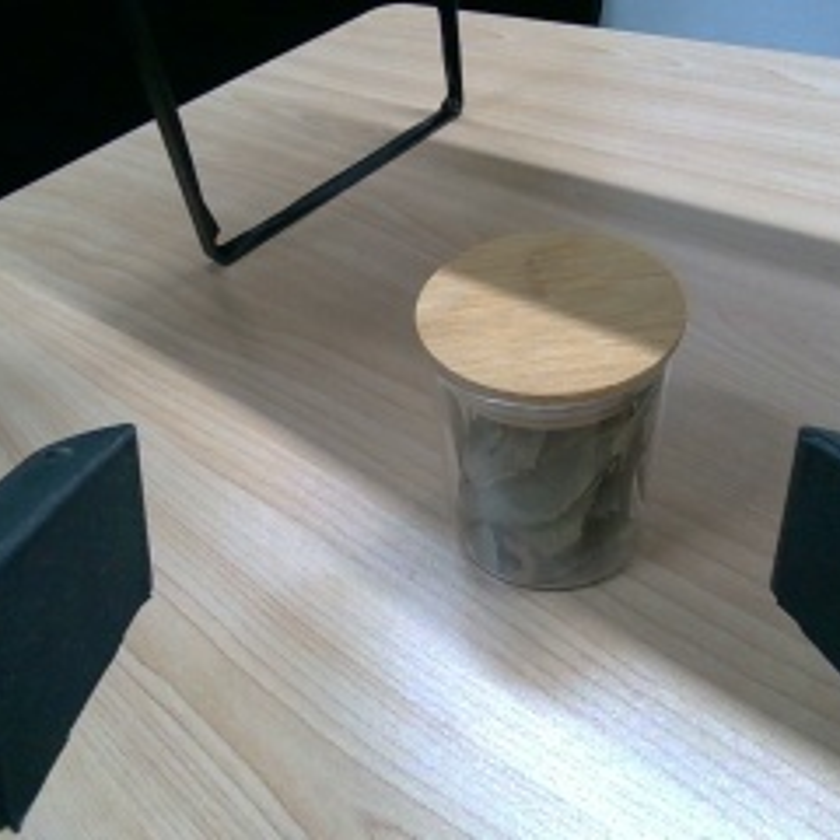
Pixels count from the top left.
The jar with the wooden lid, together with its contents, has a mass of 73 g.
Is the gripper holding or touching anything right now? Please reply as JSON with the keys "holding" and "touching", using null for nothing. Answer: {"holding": null, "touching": null}
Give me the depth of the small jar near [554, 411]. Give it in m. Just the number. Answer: 0.177
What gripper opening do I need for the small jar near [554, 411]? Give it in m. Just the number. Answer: 0.057
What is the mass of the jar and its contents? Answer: The jar and its contents have a mass of 73 g.
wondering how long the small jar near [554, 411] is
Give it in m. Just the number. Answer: 0.102
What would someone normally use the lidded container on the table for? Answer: Storing dry goods
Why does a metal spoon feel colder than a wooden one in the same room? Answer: Metal conducts heat away from your hand faster than wood does, so it feels colder even at the same temperature.
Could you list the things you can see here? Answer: I can see a clear jar with a round wooden lid, a thin black metal frame, two dark gripper fingers and a wood-grain table.
